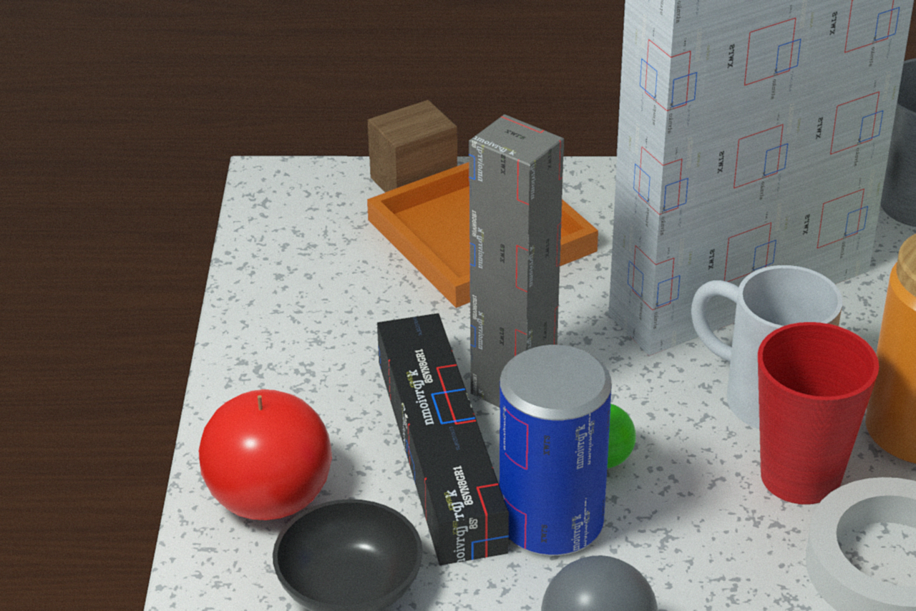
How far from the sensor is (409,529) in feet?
3.73

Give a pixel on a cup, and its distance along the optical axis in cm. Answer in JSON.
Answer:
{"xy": [808, 423], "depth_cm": 113.6}

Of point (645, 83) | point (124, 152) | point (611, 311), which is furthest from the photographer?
point (124, 152)

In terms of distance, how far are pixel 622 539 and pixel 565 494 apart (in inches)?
2.75

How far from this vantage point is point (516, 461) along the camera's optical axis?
1114 mm

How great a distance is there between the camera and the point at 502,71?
2.87 meters

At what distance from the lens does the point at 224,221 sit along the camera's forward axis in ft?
4.70

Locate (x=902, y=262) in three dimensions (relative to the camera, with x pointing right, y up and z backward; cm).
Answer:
(27.3, 2.6, -114.8)

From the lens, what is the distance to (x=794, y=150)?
125.8 cm

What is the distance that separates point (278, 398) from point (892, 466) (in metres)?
0.40

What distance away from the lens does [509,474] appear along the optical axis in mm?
1128

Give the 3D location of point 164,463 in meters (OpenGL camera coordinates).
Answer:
(-0.345, -0.187, -2.200)

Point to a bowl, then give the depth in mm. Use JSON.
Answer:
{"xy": [348, 556], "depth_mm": 1153}

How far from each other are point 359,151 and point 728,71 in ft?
5.10

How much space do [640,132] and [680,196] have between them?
0.166 feet

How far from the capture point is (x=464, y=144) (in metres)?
2.71

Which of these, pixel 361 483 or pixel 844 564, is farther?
pixel 361 483

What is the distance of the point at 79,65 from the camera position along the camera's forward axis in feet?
9.49

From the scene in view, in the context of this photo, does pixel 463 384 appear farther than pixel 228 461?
Yes
